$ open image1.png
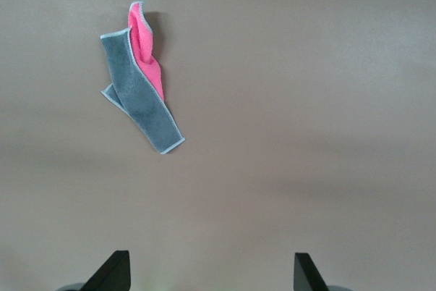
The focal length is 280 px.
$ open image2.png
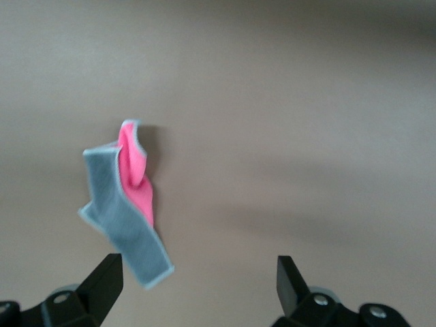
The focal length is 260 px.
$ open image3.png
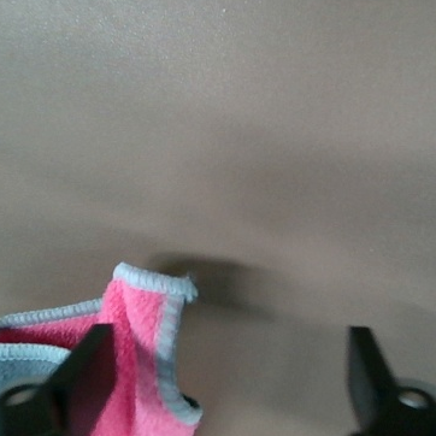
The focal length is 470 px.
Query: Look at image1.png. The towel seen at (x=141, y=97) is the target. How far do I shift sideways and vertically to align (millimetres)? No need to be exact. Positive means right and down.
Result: [-162, -128]
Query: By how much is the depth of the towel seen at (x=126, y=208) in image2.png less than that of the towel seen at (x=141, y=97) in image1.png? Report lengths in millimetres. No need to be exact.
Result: 136
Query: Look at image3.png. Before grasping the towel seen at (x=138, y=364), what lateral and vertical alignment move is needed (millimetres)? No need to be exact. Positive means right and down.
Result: [-32, +3]
